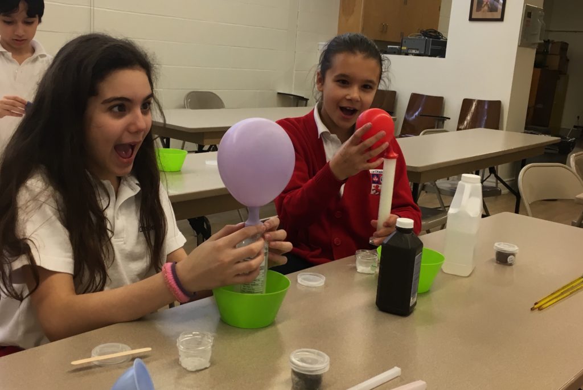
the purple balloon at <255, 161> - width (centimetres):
14.9
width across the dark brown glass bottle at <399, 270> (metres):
0.075
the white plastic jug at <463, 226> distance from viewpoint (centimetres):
179.4
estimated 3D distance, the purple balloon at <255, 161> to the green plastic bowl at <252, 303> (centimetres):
25.5
